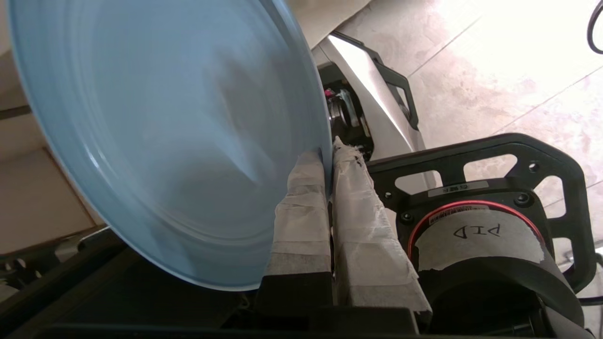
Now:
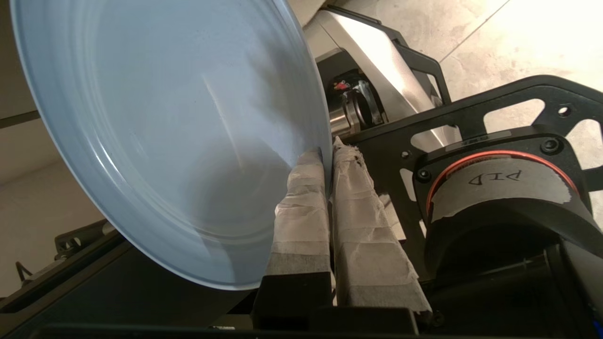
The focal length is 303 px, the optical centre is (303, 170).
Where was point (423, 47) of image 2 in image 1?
[394, 65]
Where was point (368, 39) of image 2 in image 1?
[354, 57]
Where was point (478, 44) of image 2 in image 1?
[436, 67]
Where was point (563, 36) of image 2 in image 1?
[497, 65]
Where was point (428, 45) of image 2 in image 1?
[398, 64]
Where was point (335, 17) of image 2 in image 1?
[328, 37]
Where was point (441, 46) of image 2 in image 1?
[408, 65]
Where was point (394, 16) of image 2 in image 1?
[372, 38]
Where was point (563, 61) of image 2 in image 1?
[497, 85]
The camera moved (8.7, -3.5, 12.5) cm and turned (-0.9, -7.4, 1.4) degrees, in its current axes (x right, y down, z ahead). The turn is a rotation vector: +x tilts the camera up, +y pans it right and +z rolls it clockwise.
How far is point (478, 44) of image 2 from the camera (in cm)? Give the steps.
In image 1: (436, 67)
Lens distortion: small
With the camera's turn undone = (436, 67) rotated by (0.9, 7.4, -1.4) degrees = (484, 50)
Parallax in x = 484 - 478 = 6 px, too small to triangulate
Estimated depth: about 72.1 cm
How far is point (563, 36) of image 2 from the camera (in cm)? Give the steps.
In image 1: (497, 65)
Lens distortion: small
With the camera's turn undone = (497, 65) rotated by (0.9, 7.4, -1.4) degrees = (556, 43)
Parallax in x = 556 - 563 = -7 px, too small to triangulate
Estimated depth: about 64.7 cm
